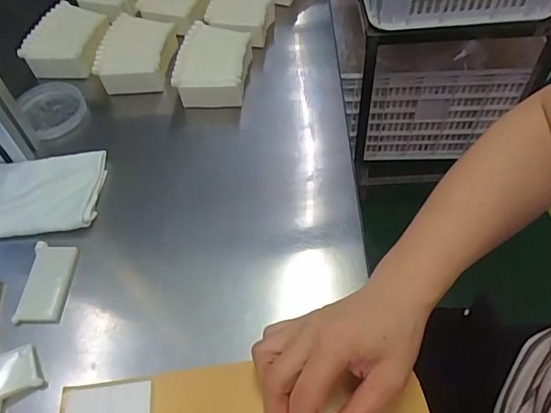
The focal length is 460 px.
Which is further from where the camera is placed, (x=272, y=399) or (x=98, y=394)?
(x=98, y=394)

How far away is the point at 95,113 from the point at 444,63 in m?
0.849

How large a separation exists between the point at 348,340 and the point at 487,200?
0.169 m

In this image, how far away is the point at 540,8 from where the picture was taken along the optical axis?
2.772 ft

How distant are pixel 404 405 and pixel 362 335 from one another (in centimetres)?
7.0

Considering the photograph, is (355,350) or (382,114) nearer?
(355,350)

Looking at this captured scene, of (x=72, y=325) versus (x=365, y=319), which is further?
(x=72, y=325)

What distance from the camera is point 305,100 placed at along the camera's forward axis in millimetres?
551

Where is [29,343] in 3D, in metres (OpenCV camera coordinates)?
(-0.210, 0.117, 0.392)

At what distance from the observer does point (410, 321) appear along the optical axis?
330 mm

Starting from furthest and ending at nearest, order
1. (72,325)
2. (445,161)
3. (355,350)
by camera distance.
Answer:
(445,161), (72,325), (355,350)

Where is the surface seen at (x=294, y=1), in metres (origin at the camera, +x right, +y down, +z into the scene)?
(0.028, -0.307, 0.689)

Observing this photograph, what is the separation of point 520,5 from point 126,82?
0.714 meters

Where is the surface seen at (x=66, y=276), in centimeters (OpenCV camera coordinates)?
(-19.6, 6.6, 43.2)

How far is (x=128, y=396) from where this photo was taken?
35.6cm

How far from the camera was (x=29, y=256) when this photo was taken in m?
0.445

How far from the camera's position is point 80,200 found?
1.524 feet

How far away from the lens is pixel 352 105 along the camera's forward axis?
44.52 inches

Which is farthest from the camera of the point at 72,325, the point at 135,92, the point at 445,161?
the point at 445,161

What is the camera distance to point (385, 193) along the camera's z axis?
1219 mm

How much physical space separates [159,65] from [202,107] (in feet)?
0.257

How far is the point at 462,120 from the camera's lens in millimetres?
1153

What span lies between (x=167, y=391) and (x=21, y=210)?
25.1cm
